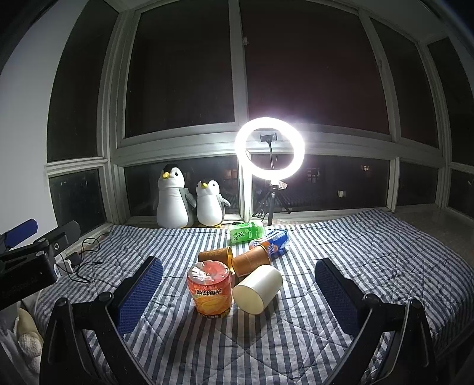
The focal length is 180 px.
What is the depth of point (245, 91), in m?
0.73
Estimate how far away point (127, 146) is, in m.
0.80
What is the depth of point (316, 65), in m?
0.69
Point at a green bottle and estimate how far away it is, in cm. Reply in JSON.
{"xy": [252, 230], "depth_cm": 65.0}
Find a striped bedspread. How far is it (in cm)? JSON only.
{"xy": [295, 342], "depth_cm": 25.0}
